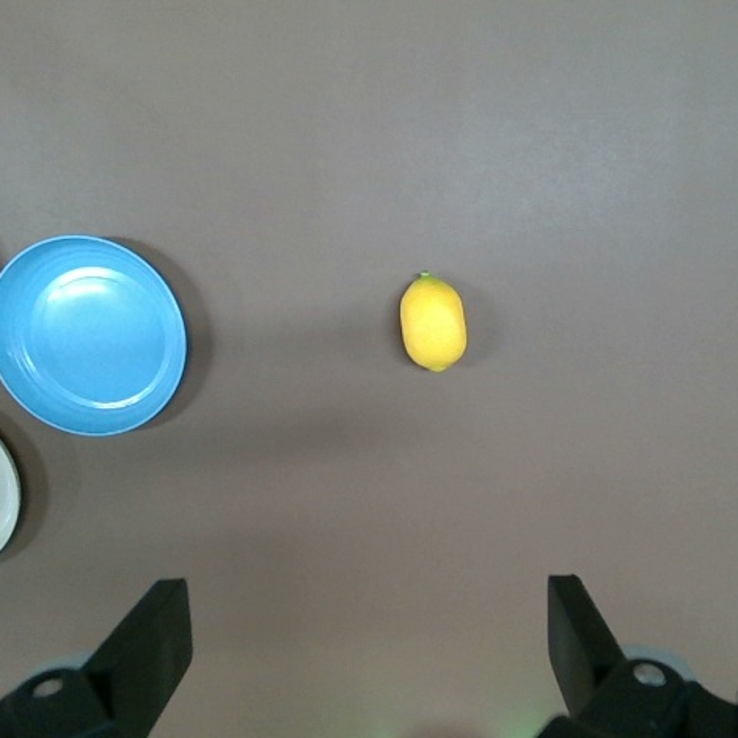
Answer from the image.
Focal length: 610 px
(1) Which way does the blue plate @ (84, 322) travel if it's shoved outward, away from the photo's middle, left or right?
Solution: left
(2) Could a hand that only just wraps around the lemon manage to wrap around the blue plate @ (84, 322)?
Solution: no
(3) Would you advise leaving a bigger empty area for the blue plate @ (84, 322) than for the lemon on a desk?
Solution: yes
